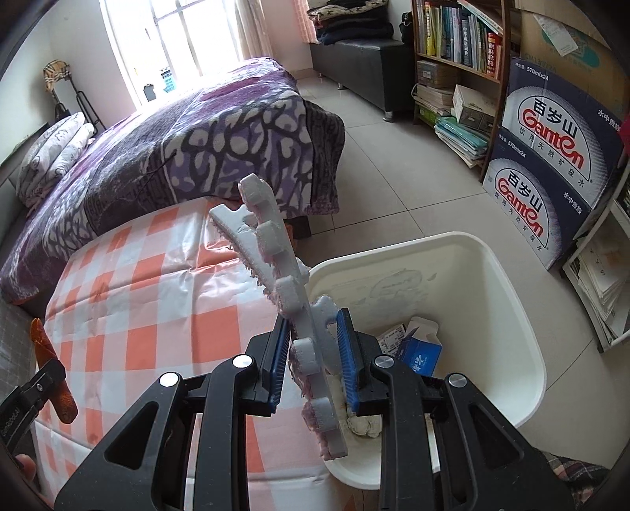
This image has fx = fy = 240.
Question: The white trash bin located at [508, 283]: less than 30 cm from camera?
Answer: Yes.

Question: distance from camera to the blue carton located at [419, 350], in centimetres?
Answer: Approximately 32.6 cm.

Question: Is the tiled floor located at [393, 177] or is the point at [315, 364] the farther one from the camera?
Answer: The tiled floor located at [393, 177].

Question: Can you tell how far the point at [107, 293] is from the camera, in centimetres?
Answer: Approximately 26.5 cm.

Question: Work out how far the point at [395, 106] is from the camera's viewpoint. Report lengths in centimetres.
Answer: Approximately 89.3 cm.

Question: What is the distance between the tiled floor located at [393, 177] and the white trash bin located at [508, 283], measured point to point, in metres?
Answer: Approximately 0.606 m.

